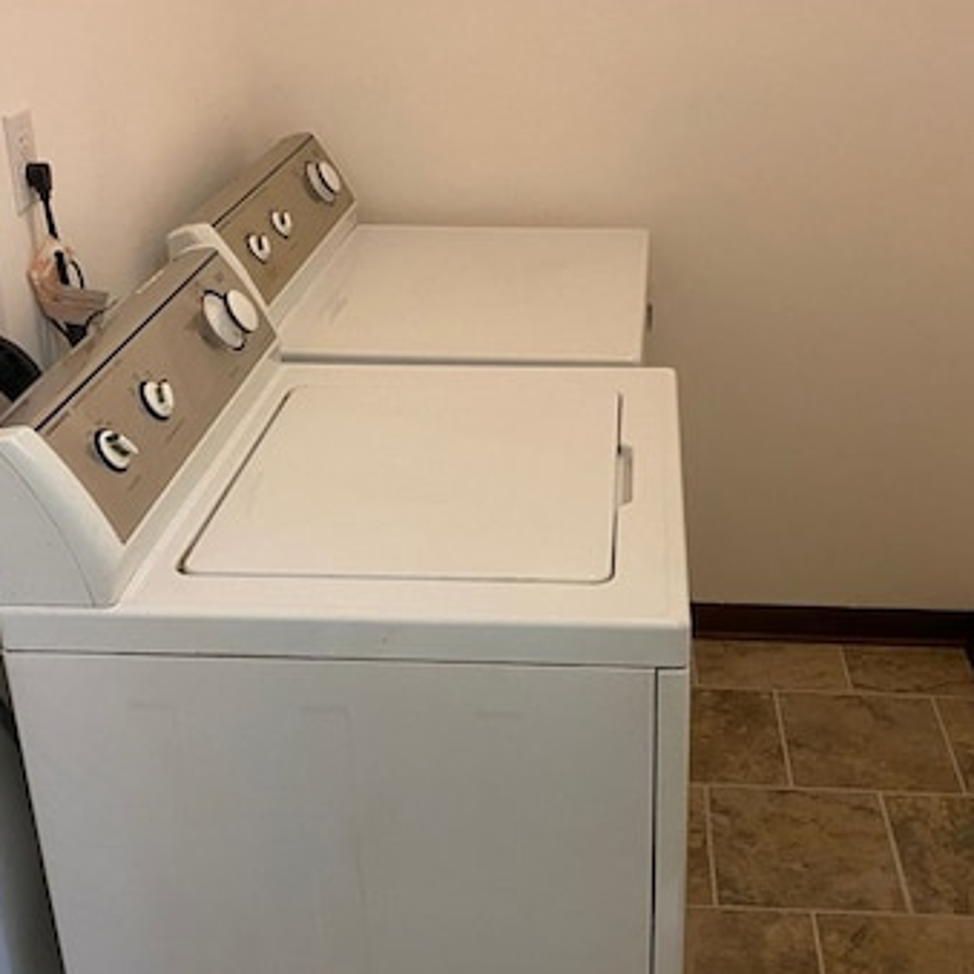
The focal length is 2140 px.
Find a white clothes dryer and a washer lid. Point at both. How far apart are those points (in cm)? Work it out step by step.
White clothes dryer: at (423, 274), depth: about 303.0 cm
Washer lid: at (426, 489), depth: about 227.8 cm
Difference across the image: about 28.7 cm
Depth difference = 303.0 - 227.8 = 75.2 cm
Distance = sqrt(difference across the image^2 + depth difference^2) = sqrt(28.7^2 + 75.2^2) = 80.5 cm
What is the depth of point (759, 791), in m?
3.170
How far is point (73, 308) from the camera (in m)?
2.338
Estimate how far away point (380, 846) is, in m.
2.151
